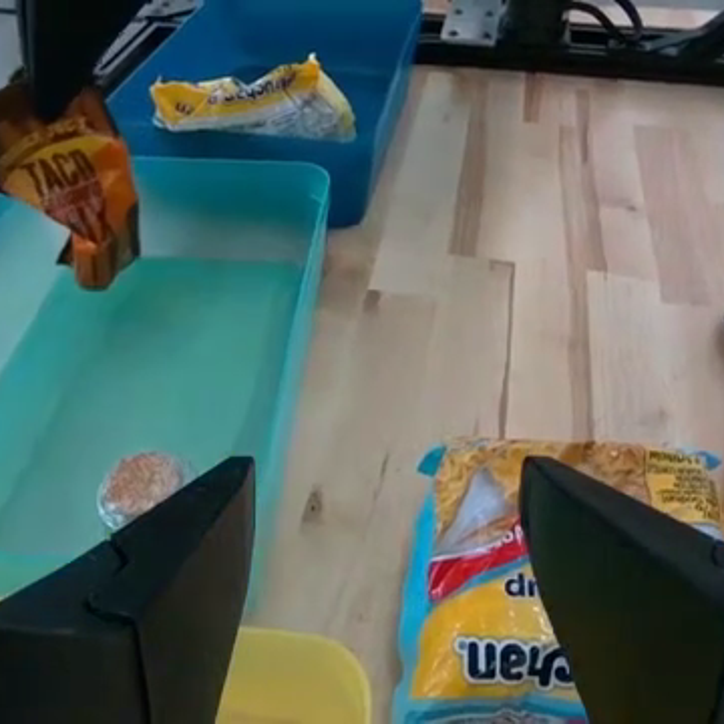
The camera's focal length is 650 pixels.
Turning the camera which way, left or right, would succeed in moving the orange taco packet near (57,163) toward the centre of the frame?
left
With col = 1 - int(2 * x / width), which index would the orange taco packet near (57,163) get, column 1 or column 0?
column 1
